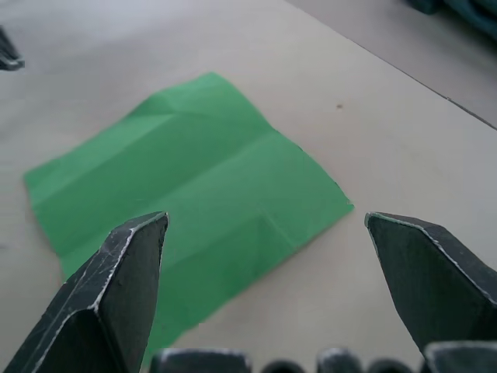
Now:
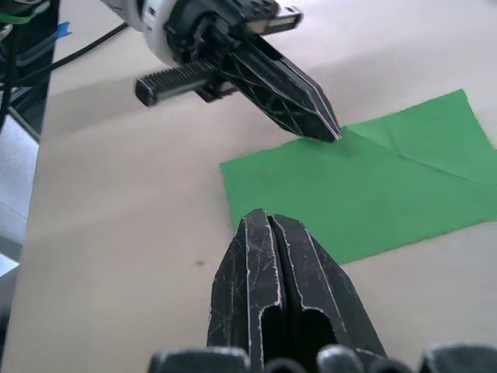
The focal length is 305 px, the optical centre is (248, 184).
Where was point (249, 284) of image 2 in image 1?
on the gripper
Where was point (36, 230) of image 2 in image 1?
out of view
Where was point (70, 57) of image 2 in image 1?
out of view
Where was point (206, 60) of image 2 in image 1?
out of view
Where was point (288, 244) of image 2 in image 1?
on the gripper
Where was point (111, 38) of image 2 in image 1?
out of view
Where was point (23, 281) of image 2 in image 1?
out of view
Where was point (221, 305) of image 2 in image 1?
on the gripper
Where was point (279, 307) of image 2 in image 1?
on the gripper
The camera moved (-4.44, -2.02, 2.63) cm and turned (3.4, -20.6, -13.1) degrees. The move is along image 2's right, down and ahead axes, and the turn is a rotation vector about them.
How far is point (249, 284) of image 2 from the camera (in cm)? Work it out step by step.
Same point in image 1: it moves with the camera, so can't triangulate
Depth by eye: about 6.1 cm
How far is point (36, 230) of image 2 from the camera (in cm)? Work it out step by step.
Same point in image 1: out of view, so can't triangulate
Depth by eye: about 22.2 cm
